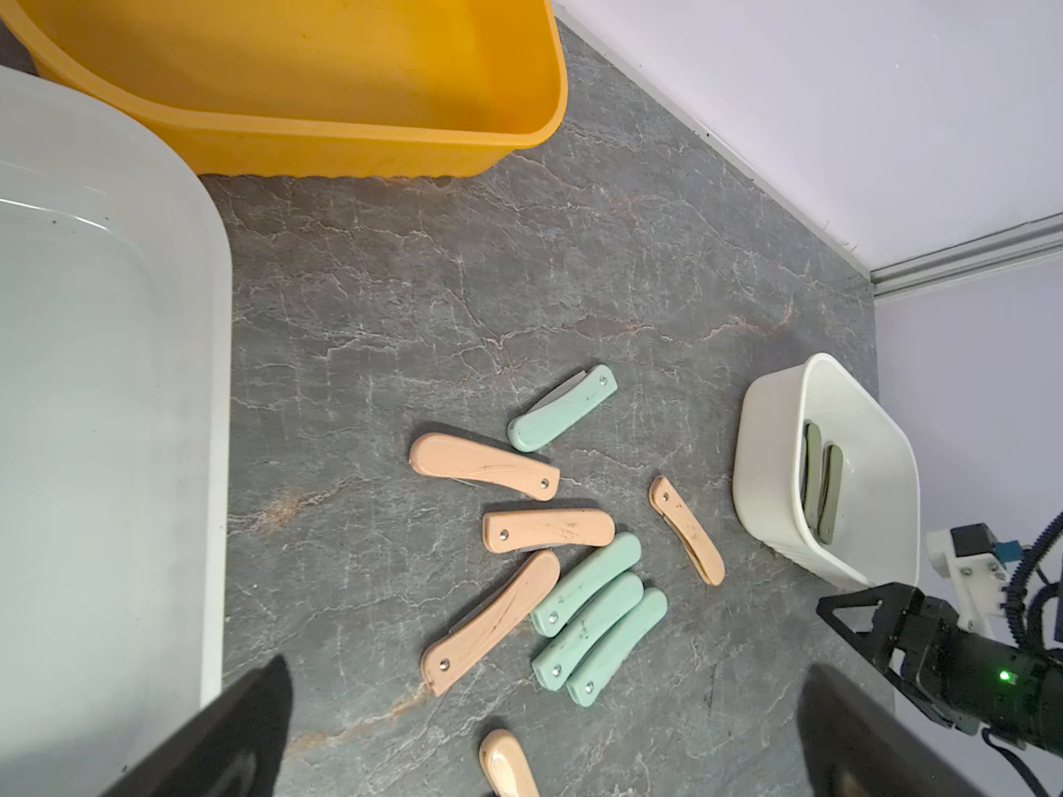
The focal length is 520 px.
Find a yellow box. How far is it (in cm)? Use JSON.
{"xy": [297, 59], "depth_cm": 27.3}
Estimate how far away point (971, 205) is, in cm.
61.4
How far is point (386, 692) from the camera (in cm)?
26.2
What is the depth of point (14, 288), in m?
0.20
